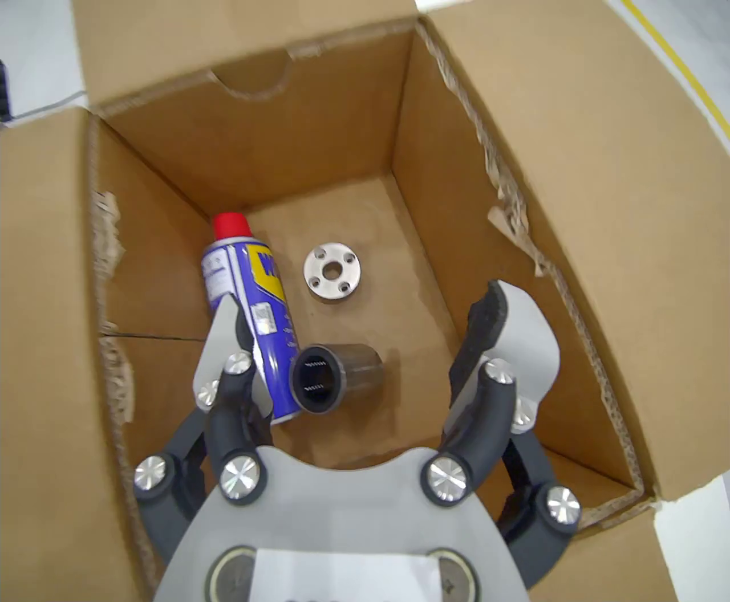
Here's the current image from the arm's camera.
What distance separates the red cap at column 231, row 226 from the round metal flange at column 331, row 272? About 4.0in
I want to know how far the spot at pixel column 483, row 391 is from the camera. About 2.8in
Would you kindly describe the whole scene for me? A two-fingered gripper with grey and black parts is held over an open cardboard box. Inside the box are a blue and yellow spray can with a red top, a silver disc with holes, and a dark hollow cylinder lying on its side. The box's flaps are folded outwards, and parts of a pale floor show around it.
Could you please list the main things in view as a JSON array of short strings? ["cardboard box", "spray can", "round metal disc with holes", "dark hollow cylinder", "robot gripper"]
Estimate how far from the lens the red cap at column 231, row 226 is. About 9.8in
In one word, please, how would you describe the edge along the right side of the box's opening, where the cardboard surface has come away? Torn
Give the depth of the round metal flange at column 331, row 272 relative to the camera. About 10.9in
